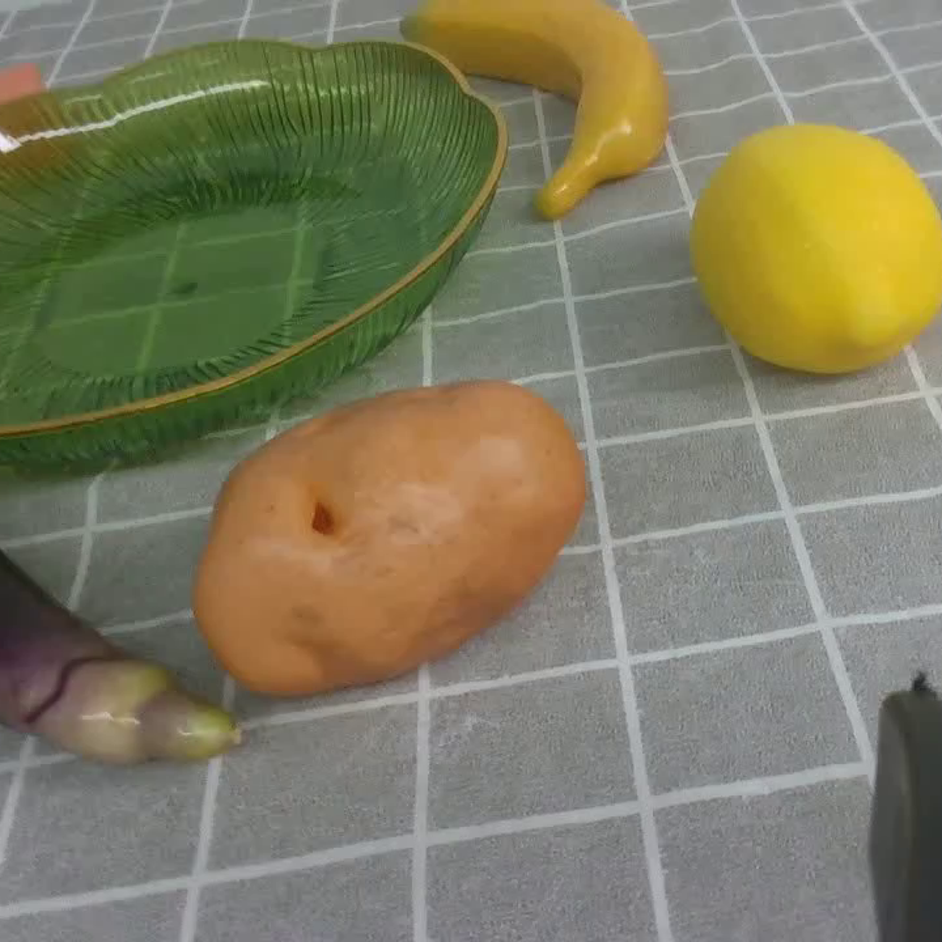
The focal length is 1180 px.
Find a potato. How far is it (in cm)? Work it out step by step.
Location: (398, 514)
Edges: (198, 623), (574, 442)
Apparent size = √((574 − 198)² + (623 − 442)²) = 417 px
Real size ≈ 9.1 cm
Depth = focal length × real size / apparent size = 1180 × 9.1 / 417 = 25.8 cm
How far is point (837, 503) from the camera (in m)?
0.306
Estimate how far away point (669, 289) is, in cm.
38.9
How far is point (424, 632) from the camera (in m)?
0.259
